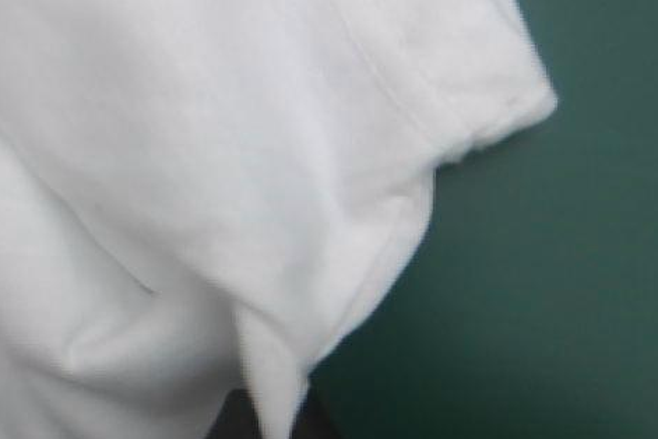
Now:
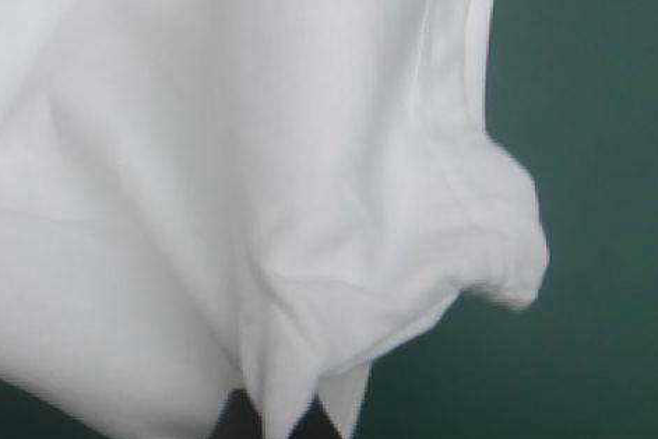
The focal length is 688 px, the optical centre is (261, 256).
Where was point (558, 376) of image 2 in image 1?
out of view
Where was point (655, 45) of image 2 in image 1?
out of view
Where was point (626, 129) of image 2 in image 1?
out of view
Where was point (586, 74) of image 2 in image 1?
out of view
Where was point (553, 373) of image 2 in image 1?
out of view
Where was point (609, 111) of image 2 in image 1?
out of view
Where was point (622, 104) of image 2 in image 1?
out of view
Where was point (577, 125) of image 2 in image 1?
out of view
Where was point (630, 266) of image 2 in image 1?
out of view
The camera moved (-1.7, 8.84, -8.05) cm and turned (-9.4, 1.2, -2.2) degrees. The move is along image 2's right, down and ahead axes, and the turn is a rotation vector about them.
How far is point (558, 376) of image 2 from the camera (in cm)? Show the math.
In image 1: out of view, so can't triangulate
Depth ~ 23.8 cm
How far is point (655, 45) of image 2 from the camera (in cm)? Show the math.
In image 1: out of view, so can't triangulate
Depth ~ 22.2 cm
